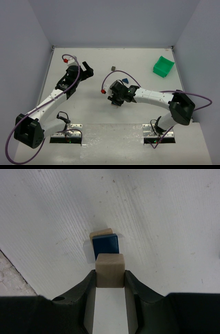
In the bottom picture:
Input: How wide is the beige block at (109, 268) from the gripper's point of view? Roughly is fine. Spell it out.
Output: Three centimetres.
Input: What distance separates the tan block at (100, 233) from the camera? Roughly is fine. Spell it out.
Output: Seventeen centimetres.
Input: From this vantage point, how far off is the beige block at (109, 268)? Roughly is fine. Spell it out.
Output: Thirteen centimetres.
